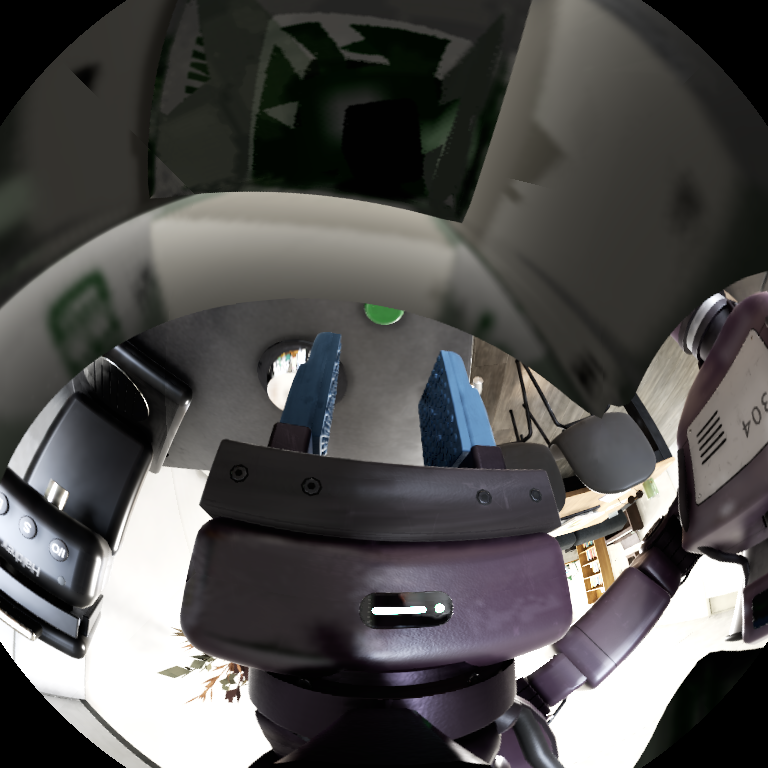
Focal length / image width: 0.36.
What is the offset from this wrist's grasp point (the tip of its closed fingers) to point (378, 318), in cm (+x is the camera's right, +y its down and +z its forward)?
(-0.4, -3.8, 5.0)

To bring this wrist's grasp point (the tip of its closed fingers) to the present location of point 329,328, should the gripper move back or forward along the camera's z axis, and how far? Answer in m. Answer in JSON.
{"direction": "forward", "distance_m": 0.067}

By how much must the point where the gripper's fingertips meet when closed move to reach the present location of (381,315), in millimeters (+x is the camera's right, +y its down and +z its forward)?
(-2, -40, 48)

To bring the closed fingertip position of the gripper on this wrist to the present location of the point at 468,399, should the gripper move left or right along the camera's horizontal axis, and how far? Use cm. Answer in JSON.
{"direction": "right", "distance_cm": 3.1}

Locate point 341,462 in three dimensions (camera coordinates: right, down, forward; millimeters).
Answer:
(-10, 19, 65)

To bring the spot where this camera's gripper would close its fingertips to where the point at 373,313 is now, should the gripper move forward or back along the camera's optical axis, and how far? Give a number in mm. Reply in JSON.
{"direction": "forward", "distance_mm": 47}

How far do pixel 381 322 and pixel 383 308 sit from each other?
1.1 centimetres

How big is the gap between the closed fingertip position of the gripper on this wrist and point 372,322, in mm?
75

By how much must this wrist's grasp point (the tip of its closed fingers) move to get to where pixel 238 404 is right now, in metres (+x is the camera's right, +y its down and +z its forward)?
(-0.150, 0.026, 0.128)

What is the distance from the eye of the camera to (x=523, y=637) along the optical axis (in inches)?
1.49

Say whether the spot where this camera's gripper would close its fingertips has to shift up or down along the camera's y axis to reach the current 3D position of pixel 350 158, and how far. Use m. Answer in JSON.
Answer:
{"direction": "up", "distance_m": 0.031}

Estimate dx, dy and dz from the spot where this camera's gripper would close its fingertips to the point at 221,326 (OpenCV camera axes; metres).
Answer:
(-0.130, -0.041, 0.063)

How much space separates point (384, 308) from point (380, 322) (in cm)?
1.1

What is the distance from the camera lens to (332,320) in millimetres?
194

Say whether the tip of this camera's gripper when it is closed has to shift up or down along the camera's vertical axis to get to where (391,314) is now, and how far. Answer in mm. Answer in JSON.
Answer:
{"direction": "up", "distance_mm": 40}

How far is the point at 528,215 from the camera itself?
27 millimetres

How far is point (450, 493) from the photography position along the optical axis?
0.064m

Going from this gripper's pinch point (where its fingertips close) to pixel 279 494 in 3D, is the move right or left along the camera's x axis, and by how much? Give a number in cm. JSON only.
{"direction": "left", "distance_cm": 2.3}

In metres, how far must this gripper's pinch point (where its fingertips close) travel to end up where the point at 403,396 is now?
0.120

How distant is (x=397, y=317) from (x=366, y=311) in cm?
2.1
